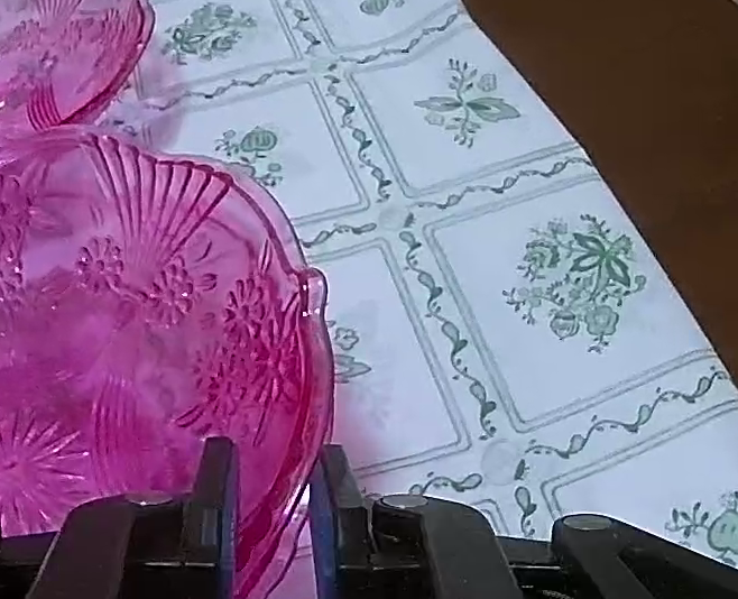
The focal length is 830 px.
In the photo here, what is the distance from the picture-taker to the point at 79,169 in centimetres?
24.1

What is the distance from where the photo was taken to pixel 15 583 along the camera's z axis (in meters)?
0.081

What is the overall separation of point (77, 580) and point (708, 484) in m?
0.182

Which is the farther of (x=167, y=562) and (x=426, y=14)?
(x=426, y=14)

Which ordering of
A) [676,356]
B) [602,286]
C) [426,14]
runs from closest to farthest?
[676,356] → [602,286] → [426,14]

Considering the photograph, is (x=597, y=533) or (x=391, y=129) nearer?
(x=597, y=533)

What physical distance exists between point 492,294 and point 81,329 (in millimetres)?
128

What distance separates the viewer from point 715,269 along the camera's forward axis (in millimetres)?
918

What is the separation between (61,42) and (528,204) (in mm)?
237

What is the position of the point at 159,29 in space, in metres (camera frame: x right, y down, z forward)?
(-0.100, -0.131, 0.383)

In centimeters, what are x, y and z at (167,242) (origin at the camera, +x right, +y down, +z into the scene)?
(-5.6, -1.6, 23.0)

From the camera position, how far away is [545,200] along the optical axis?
11.16 inches

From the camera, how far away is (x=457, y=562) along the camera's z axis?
83 mm

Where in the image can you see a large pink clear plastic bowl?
(27, 360)

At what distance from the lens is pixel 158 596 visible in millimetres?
86

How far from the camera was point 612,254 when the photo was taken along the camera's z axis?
10.35 inches

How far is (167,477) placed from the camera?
8.70 inches

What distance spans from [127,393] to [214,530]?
15.2 centimetres
